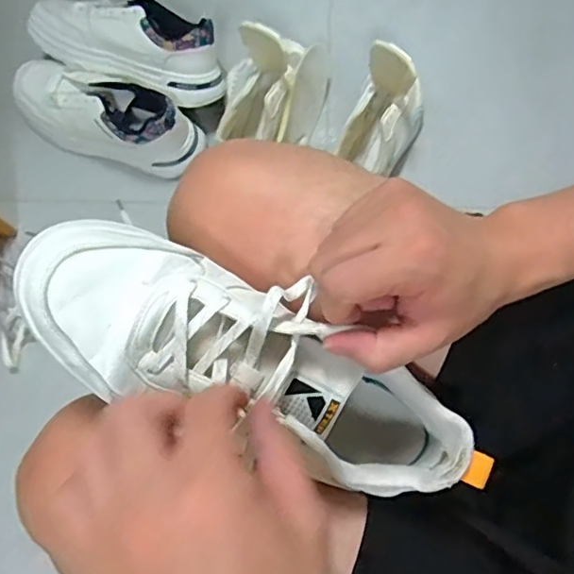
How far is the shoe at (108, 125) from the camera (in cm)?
84.7
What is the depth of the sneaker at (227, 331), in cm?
36.6
